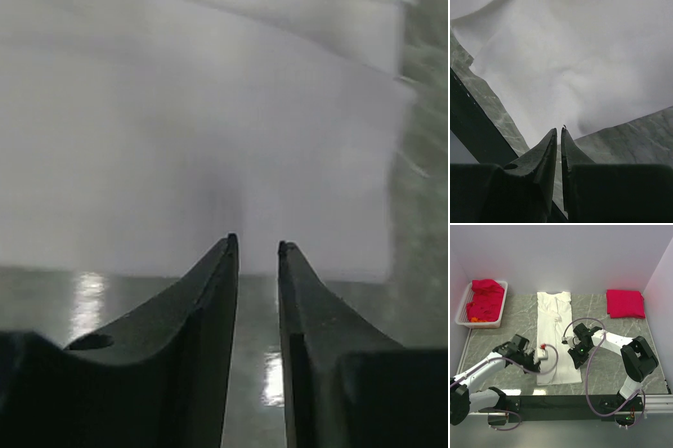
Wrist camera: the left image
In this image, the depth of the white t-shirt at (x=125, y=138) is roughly 20.7cm.
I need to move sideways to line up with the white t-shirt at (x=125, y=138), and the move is 5.7cm to the left.
